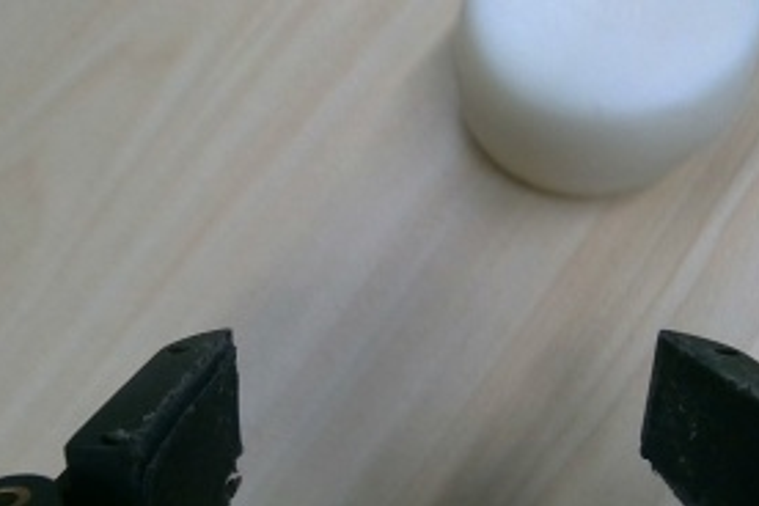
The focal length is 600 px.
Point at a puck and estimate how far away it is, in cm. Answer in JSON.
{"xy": [611, 83], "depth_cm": 11.9}
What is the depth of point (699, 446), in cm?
8.6
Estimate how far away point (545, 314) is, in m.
0.143
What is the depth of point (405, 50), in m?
0.168
